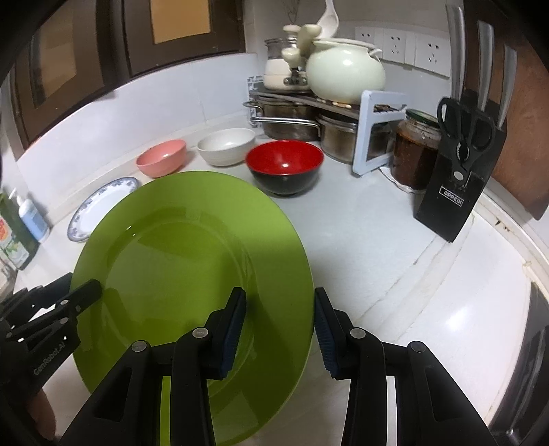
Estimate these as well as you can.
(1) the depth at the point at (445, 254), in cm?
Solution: Approximately 24cm.
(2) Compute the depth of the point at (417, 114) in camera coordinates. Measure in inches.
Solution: Roughly 10in.
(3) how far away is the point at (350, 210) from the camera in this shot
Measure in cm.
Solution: Looks like 31cm.
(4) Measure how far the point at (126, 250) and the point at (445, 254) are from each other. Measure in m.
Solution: Approximately 0.40m.
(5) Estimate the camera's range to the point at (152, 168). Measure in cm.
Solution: The depth is 38cm.
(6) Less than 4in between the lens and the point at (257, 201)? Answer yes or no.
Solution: no
